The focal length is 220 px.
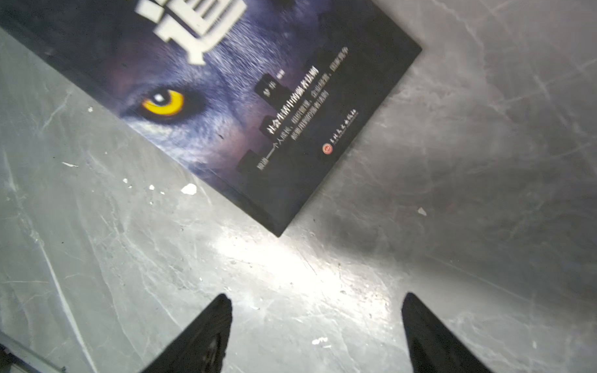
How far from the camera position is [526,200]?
5.02 inches

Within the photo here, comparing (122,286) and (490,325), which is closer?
(490,325)

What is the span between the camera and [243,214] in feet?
0.575

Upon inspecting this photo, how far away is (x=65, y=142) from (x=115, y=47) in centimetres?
14.8

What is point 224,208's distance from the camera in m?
0.179

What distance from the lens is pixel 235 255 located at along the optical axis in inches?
7.00

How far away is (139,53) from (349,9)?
0.127 metres

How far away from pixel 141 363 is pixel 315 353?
15.3 centimetres

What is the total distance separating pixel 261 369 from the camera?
6.90 inches

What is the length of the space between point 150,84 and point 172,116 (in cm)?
2.0

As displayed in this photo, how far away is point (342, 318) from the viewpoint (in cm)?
15.9

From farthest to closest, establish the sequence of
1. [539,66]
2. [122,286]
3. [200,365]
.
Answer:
[122,286] → [539,66] → [200,365]

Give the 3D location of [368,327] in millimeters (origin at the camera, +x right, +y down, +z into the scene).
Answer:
(49, 92, 154)

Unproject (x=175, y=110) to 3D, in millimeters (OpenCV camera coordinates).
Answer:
(-72, -43, 134)

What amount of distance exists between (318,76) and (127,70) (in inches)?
4.30

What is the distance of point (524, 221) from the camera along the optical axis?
128mm

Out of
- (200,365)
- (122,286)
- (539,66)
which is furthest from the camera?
(122,286)

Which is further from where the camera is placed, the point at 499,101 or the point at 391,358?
the point at 391,358

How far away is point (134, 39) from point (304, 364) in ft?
0.737

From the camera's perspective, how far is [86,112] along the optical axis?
0.210 m

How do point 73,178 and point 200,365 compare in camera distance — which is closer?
point 200,365

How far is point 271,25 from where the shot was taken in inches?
5.34

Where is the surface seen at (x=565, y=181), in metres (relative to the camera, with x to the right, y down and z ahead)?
(0.162, -0.003, 0.122)
